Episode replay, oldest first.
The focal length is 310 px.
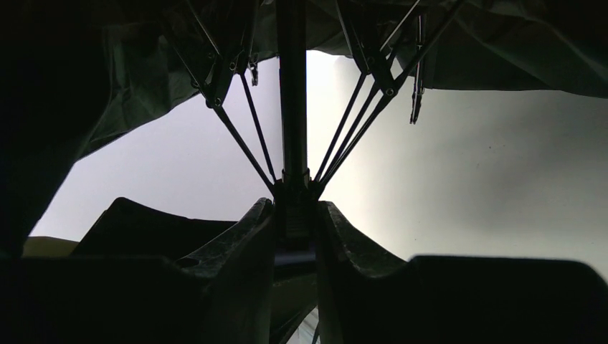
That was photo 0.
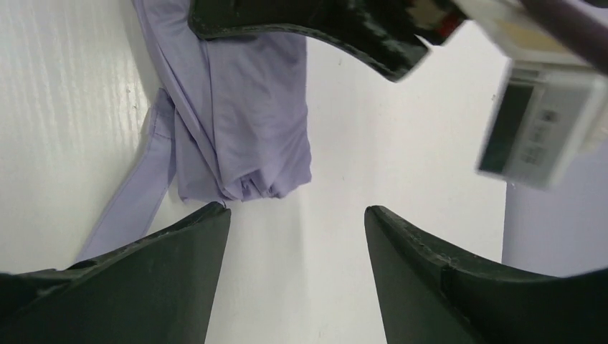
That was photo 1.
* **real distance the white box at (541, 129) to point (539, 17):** 0.032 m
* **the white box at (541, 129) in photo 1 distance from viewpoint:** 0.092 m
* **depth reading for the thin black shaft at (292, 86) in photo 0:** 0.117 m
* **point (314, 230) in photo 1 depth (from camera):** 0.287 m
